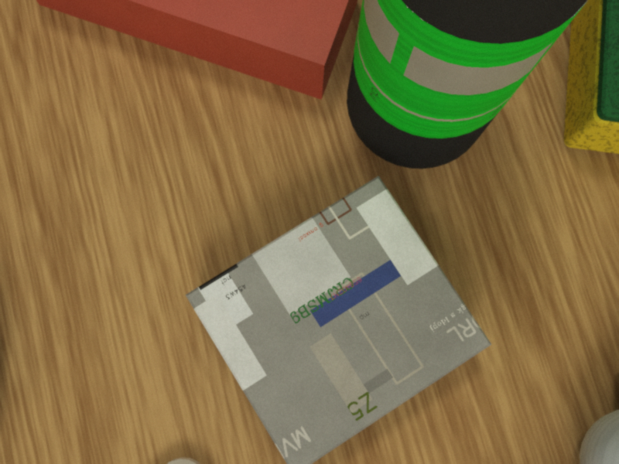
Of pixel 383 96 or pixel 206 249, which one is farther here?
pixel 206 249

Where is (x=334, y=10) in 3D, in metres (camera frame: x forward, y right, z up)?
(0.264, 0.010, 0.084)

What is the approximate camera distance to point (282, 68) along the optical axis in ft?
0.906

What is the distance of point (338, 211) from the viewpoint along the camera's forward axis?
25.6 cm

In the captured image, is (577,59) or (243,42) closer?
(243,42)

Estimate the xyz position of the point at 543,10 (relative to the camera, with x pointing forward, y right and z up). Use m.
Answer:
(0.161, 0.054, 0.051)

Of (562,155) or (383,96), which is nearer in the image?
(383,96)

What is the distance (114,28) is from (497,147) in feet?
0.559

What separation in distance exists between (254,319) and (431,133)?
0.091m

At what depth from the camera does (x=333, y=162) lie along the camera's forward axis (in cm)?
28.9

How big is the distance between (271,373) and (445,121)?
0.105m

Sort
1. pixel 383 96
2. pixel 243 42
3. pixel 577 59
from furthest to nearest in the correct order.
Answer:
pixel 577 59
pixel 243 42
pixel 383 96

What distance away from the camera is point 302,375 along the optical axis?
0.244 meters

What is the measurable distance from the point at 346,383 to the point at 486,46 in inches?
4.92

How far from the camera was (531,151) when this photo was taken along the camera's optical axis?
291 mm

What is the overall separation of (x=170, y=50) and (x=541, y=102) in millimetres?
159

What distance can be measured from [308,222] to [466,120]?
67mm

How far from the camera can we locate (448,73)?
0.196m

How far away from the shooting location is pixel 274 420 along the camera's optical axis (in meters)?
0.242

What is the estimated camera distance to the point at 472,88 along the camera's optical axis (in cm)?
20.4

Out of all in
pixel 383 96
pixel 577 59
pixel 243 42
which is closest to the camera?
pixel 383 96

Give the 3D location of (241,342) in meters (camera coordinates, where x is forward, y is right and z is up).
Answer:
(0.246, -0.024, -0.039)

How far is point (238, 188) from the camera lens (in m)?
0.286
